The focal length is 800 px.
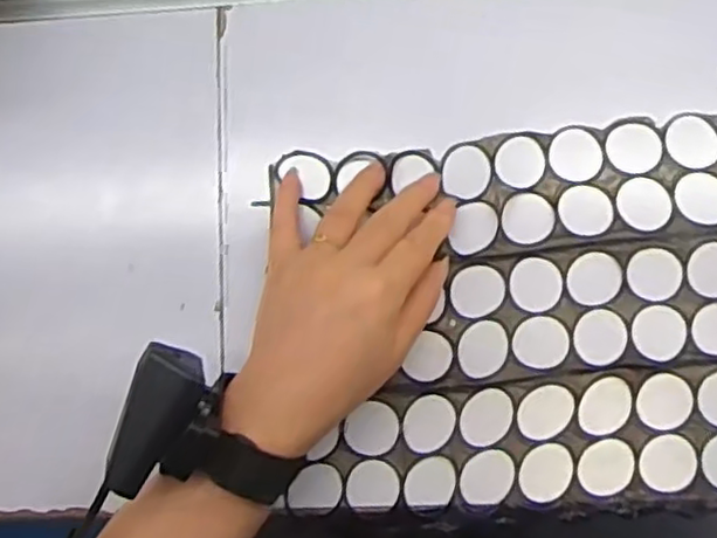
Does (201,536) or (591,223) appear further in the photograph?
(591,223)

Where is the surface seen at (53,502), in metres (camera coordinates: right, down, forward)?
(-0.170, 0.130, 0.448)

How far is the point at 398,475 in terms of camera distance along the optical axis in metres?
0.441

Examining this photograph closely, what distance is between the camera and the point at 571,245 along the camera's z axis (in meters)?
0.450

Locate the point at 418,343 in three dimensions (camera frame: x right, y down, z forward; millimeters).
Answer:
(34, 42, 450)

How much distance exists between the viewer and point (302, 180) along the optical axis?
0.463m

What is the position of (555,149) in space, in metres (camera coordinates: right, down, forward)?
(0.113, -0.069, 0.459)

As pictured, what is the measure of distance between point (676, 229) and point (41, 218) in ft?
1.208

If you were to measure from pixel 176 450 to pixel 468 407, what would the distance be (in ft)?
0.529

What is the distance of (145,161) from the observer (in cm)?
47.8

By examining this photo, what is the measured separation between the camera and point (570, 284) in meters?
0.448

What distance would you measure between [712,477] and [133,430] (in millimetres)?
302

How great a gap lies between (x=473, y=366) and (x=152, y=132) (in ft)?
0.769

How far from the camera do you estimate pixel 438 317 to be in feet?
1.481

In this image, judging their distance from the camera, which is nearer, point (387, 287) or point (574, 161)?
point (387, 287)

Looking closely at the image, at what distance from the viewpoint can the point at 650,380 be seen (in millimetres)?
438

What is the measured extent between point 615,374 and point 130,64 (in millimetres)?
337

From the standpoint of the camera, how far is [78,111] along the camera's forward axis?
48.3cm

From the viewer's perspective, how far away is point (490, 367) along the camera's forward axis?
446 mm

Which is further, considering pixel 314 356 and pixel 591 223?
pixel 591 223

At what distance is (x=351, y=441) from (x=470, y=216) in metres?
0.143
